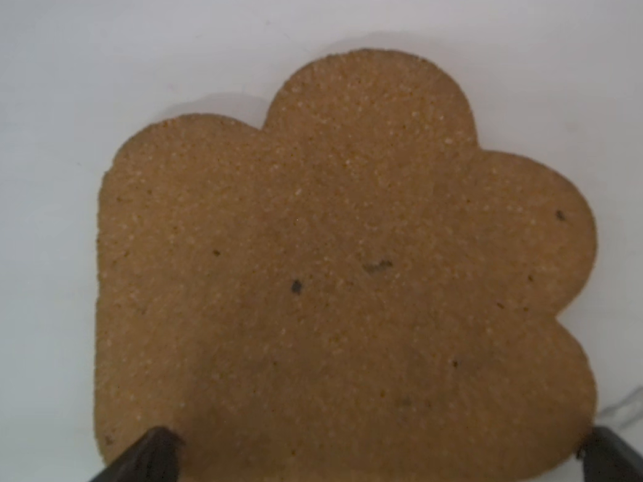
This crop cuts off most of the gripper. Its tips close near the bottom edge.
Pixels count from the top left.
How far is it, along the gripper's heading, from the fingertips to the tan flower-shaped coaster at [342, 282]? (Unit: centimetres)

1.9 centimetres.

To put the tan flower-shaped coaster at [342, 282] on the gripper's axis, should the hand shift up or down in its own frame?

Up.

